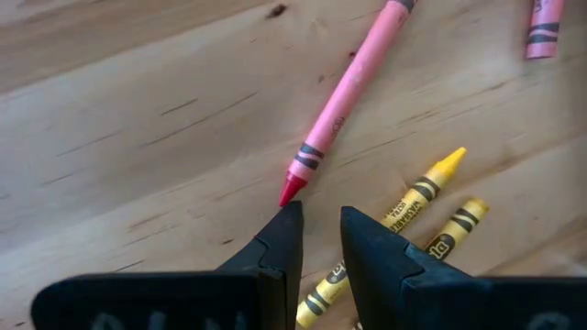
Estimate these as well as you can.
Which side of the yellow crayon near (x=470, y=214) do I put my fingers on to slide it closer to the gripper, right or left, in the camera view? Answer in JSON.
Answer:
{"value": "right"}
Should the camera swing right or left to bring the red-pink crayon near (x=394, y=14) toward the centre of the view? Answer in JSON.
Answer:
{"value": "right"}
Where, right or left, would the red-pink crayon near (x=394, y=14) be in a top-bottom flipped copy of the picture? Answer in JSON.
Answer:
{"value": "right"}
